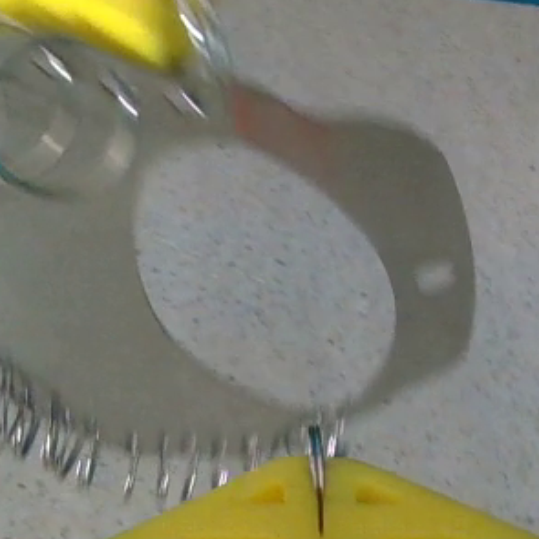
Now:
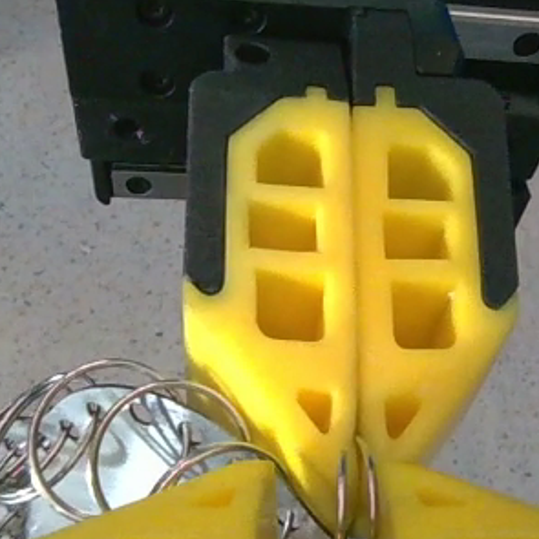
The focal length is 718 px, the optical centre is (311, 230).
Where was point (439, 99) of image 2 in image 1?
moved
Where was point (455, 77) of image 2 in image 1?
moved
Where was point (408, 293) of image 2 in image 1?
moved
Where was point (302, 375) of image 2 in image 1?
moved
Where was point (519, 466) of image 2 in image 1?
out of view
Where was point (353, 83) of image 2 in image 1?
moved
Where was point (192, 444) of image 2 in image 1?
moved
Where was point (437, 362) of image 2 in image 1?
moved
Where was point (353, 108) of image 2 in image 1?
out of view
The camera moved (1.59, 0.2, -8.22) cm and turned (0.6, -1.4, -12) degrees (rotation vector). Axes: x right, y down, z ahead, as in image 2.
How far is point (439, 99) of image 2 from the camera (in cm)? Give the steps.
Match in image 1: it moved, so can't triangulate
Depth ≈ 11.9 cm
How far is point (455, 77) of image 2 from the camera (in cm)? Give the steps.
Match in image 1: it moved, so can't triangulate
Depth ≈ 12.3 cm
